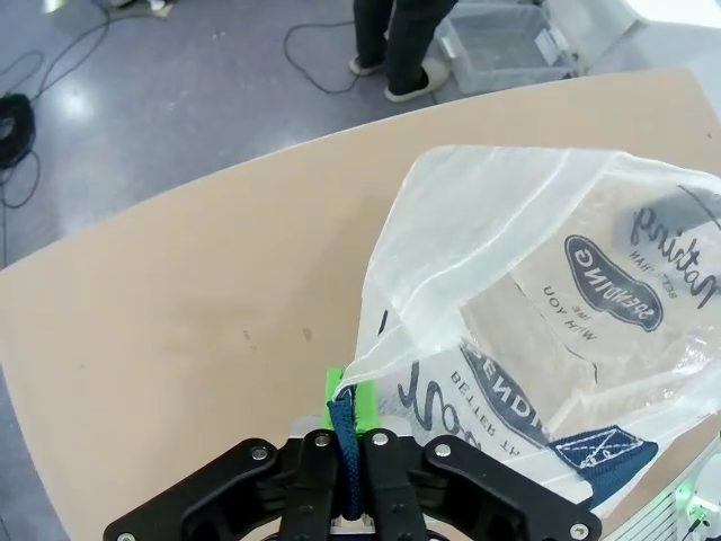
- point (261, 37) distance from viewpoint: 140 cm
- point (261, 37) → point (30, 206) length: 116 cm
- point (109, 330) vs point (39, 127) nearer: point (109, 330)
- nearer to lens (point (30, 206) / point (510, 32)): point (30, 206)
- lens-to-point (285, 91) distance: 136 cm
- camera-to-point (138, 145) distance: 130 cm
